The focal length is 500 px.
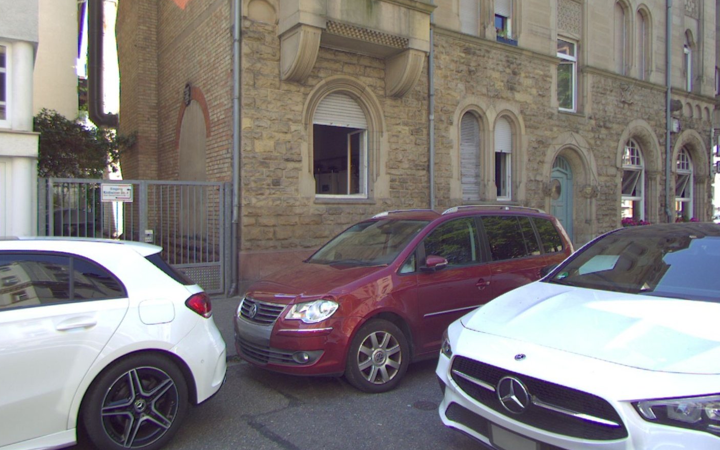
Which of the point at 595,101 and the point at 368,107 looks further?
the point at 595,101

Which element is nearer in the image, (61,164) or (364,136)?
(364,136)

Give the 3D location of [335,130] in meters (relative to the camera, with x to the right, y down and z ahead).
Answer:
(-0.73, -2.63, 14.38)

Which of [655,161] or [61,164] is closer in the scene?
[61,164]

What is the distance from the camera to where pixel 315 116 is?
9.65m

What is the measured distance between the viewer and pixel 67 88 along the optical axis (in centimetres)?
1988

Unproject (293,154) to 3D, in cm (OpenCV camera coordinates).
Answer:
(-123, -124, 911)

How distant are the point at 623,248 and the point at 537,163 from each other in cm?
941

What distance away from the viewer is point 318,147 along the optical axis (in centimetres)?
1506

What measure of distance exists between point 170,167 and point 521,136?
880cm

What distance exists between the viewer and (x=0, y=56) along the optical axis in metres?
6.39

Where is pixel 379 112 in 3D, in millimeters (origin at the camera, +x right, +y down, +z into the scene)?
(396, -2220, 10344)

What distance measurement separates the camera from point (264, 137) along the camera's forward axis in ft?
28.8

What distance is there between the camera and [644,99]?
16.9 meters

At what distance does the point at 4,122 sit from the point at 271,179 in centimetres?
415

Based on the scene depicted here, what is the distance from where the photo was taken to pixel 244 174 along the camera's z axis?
853cm

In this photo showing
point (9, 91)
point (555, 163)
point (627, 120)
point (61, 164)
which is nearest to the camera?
point (9, 91)

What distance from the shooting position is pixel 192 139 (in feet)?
34.2

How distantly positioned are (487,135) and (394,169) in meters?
3.09

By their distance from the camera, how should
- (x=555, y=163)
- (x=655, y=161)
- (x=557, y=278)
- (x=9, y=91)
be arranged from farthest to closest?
(x=655, y=161)
(x=555, y=163)
(x=9, y=91)
(x=557, y=278)

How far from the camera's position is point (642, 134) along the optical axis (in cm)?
1698

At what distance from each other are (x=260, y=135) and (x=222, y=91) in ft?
3.72

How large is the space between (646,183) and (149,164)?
1556cm
